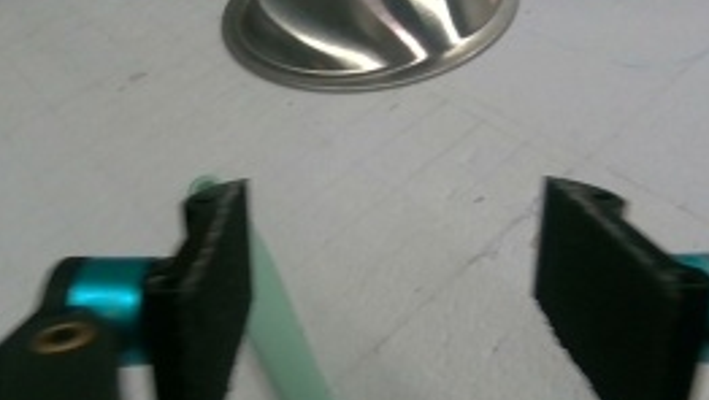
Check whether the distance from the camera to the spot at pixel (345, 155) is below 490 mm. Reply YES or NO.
YES
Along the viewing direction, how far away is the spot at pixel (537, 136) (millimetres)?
about 220 mm
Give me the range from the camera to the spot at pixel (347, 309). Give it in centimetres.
about 18 cm
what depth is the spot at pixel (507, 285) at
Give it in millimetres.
about 179 mm
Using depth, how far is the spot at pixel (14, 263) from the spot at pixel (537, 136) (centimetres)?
about 20 cm
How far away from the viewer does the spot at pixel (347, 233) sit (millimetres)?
about 200 mm
